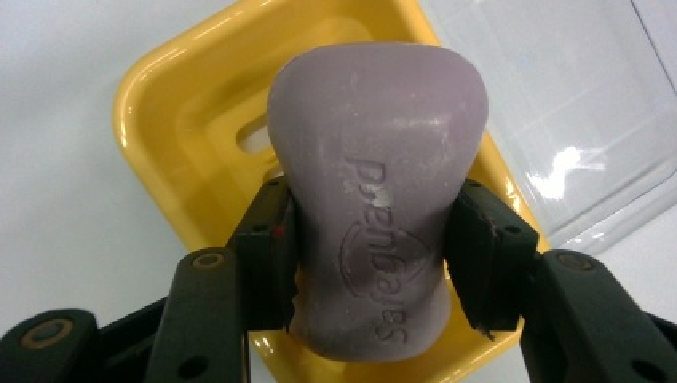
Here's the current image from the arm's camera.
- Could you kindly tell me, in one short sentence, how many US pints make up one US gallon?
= There are eight US pints in one US gallon.
- closer to camera: the point at [369, 342] or the point at [289, 55]?
= point at [369, 342]
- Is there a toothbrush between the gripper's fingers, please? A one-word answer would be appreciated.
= No
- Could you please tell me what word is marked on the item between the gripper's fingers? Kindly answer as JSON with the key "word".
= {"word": "Safeguard"}
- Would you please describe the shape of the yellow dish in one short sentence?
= The yellow dish is roughly rectangular with rounded corners.
